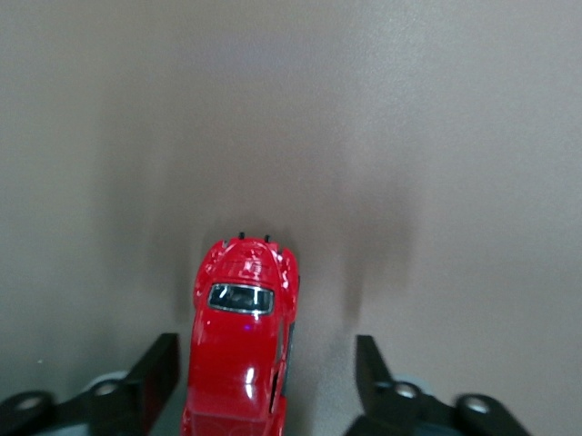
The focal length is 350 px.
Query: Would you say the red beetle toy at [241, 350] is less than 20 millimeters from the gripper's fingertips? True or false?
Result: false
